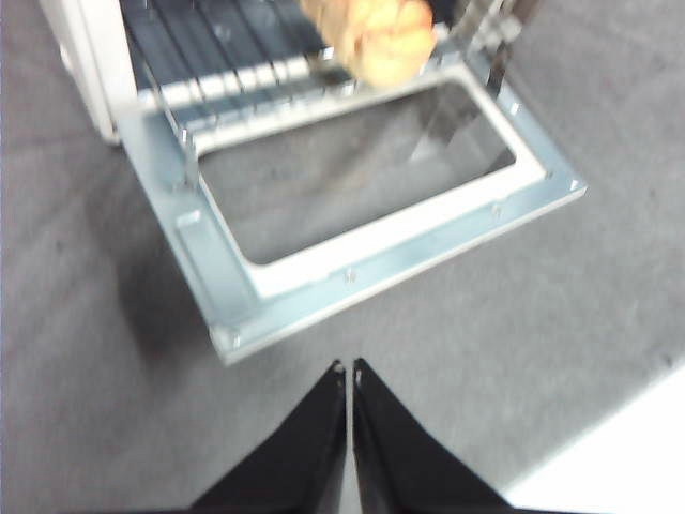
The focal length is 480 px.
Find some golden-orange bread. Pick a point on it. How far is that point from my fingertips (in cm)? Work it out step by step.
Where the fingertips would meet: pixel (350, 355), depth ≈ 13.3 cm
Golden-orange bread: pixel (381, 40), depth ≈ 28.3 cm
Forward = object depth − fingertip depth = 28.3 − 13.3 = 15.0 cm
Right of the fingertips ≈ 1.8 cm
Down from the fingertips ≈ -15.3 cm
Distance = √(forward² + right² + down²) = √(15.0² + 1.8² + (-15.3)²) = 21.5 cm
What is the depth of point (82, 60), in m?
0.25
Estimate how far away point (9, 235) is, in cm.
29.4
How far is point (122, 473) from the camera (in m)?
0.26
